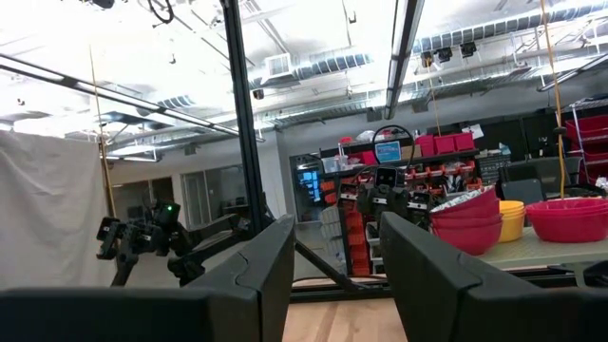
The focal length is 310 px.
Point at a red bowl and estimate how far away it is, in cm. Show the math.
Position in the image: (577, 228)
Edges: (568, 217), (568, 243)
Size in pixels = 243 - 217 = 26 px
Actual size ≈ 4.4 cm
Depth = focal length × actual size / size in pixels = 310 × 4.4 / 26 = 52.5 cm
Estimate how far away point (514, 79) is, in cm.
411.2
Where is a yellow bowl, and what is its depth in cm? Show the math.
Position in the image: (511, 231)
Edges: (510, 240), (513, 217)
Size in pixels = √((513 - 510)² + (240 - 217)²) = 23 px
Actual size ≈ 4.5 cm
Depth = focal length × actual size / size in pixels = 310 × 4.5 / 23 = 60.7 cm
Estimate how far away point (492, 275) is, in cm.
6.2
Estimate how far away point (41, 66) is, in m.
2.90
